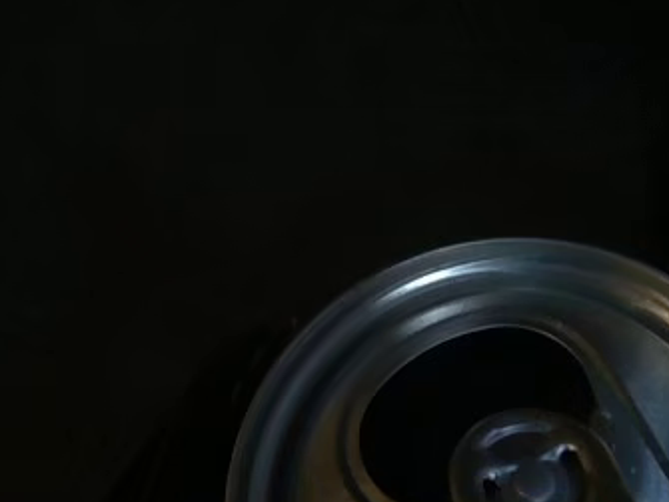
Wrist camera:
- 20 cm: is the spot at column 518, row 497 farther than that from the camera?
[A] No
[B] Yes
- [A]
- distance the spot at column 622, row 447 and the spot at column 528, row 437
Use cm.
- 0.9 cm
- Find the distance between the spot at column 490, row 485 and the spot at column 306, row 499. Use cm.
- 1.6 cm
